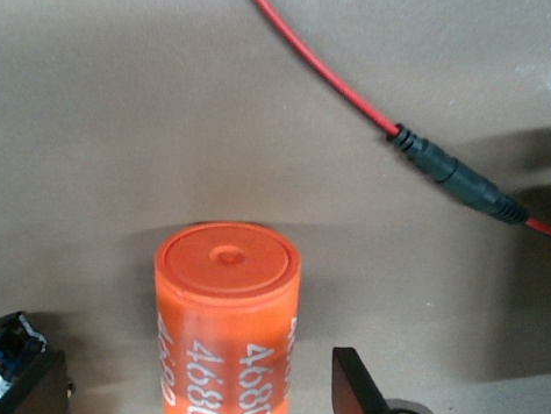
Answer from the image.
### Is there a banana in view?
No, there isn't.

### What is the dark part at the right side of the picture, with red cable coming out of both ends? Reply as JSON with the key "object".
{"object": "black cable connector"}

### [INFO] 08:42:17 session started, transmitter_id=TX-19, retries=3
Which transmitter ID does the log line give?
TX-19

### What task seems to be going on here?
Probably picking up the container

